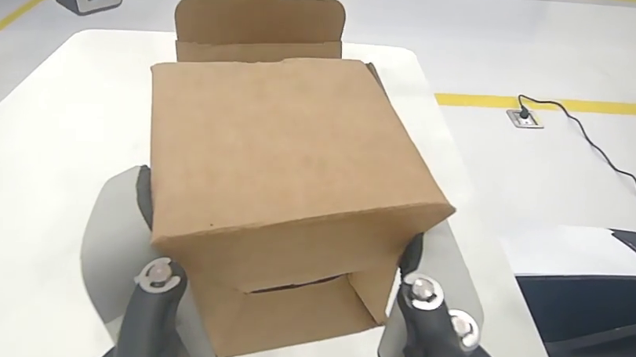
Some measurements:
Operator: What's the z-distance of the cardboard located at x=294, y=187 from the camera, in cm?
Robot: The cardboard located at x=294, y=187 sits about 9.9 centimetres away.
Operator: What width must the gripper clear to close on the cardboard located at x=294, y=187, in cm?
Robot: roughly 7.6 centimetres
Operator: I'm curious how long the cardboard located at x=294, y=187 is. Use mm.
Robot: Around 109 millimetres long.
